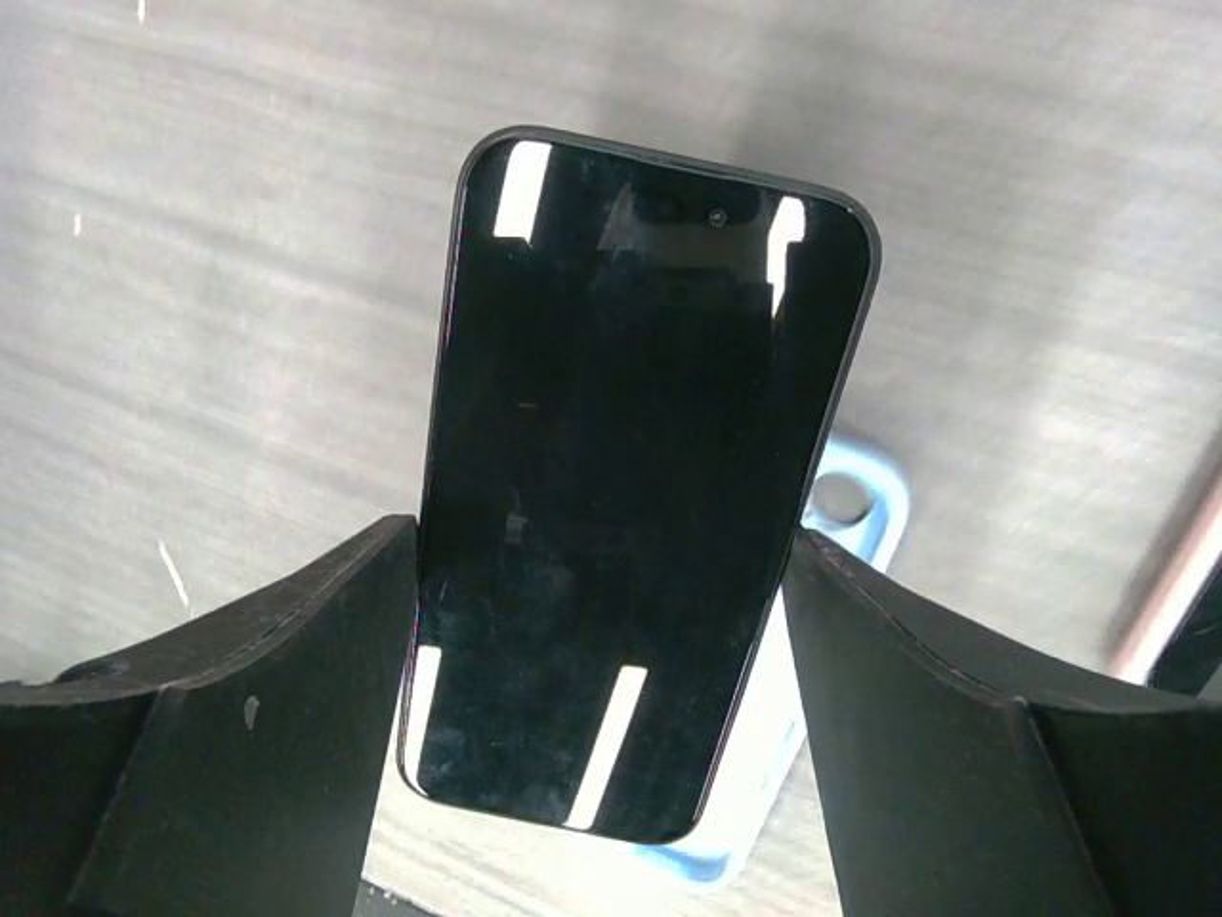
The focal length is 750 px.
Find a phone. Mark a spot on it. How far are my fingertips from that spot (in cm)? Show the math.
Where the fingertips would meet: at (599, 548), depth ≈ 14.9 cm
Phone: at (652, 323), depth ≈ 12.7 cm
Forward = object depth - fingertip depth = 12.7 - 14.9 = -2.2 cm
Right of the fingertips ≈ 0.9 cm
Down from the fingertips ≈ -4.1 cm
Straight-line distance = sqrt(forward^2 + right^2 + down^2) = sqrt((-2.2)^2 + 0.9^2 + (-4.1)^2) = 4.7 cm
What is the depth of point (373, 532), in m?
0.138
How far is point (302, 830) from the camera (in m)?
0.094
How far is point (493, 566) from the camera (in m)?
0.144
